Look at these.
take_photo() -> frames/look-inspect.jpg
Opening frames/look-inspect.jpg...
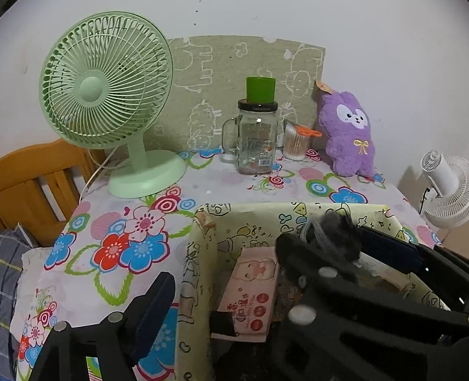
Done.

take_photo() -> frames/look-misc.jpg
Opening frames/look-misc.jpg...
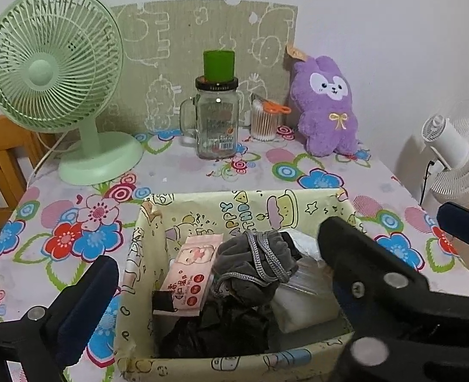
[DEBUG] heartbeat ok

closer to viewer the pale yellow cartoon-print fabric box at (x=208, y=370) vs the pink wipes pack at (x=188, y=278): The pale yellow cartoon-print fabric box
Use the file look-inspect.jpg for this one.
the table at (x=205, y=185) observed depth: 38.4 centimeters
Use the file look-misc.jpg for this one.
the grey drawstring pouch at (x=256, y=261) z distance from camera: 17.9 centimeters
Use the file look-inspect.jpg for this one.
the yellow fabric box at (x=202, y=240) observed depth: 15.5 centimeters
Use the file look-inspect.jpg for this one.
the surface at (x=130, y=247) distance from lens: 26.0 centimeters
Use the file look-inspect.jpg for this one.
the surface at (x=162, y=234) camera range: 28.3 centimeters
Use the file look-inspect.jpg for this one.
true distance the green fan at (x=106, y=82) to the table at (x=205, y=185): 24.8 centimeters
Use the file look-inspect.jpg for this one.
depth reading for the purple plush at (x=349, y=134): 40.2 centimeters
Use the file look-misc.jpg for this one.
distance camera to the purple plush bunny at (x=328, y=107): 46.9 centimeters
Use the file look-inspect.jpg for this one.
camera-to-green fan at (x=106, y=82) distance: 20.8 centimeters
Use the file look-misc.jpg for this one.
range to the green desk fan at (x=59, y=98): 27.1 centimeters
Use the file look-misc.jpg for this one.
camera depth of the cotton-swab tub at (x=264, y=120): 50.9 centimeters
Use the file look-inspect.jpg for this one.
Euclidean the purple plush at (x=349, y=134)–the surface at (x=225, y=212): 37.3 centimeters
